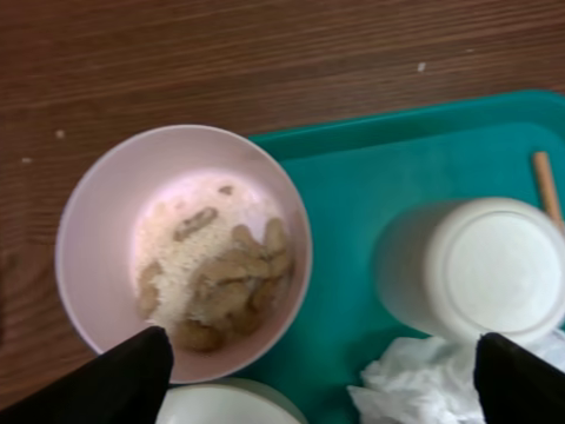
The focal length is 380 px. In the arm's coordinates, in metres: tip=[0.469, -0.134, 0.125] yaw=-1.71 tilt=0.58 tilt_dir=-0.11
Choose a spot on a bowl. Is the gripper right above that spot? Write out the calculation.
Bowl: pixel (163, 154)
Spot straight below the gripper: (327, 300)
Gap right in the image ≈ -0.085 m
Gap up in the image ≈ 0.075 m
Image right, in the arm's axes = (cos(yaw), sin(yaw)) = (cos(-1.71), sin(-1.71)) = (-0.139, -0.990)
Image up, in the arm's axes = (-sin(yaw), cos(yaw)) = (0.990, -0.139)
Move = gap right × image right + gap up × image up = -0.085 × (-0.139, -0.990) + 0.075 × (0.990, -0.139) = (0.086, 0.074) m
Goal = tip + move = (0.469, -0.134) + (0.086, 0.074) = (0.555, -0.060) m
Length of the move = √(0.086² + 0.074²) = 0.113 m
Lined up (within 0.02 m)? 0.113 ≥ 0.02, so no
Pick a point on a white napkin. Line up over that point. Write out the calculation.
White napkin: pixel (419, 390)
Spot straight below the gripper: (327, 300)
Gap right in the image ≈ 0.046 m
Gap up in the image ≈ -0.041 m
Image right, in the arm's axes = (cos(yaw), sin(yaw)) = (cos(-1.71), sin(-1.71)) = (-0.139, -0.990)
Image up, in the arm's axes = (-sin(yaw), cos(yaw)) = (0.990, -0.139)
Move = gap right × image right + gap up × image up = 0.046 × (-0.139, -0.990) + (-0.041) × (0.990, -0.139) = (-0.047, -0.040) m
Goal = tip + move = (0.469, -0.134) + (-0.047, -0.040) = (0.422, -0.174) m
Length of the move = √((-0.047)² + (-0.040)²) = 0.062 m
Already lined up (within 0.02 m)? 0.062 ≥ 0.02, so no
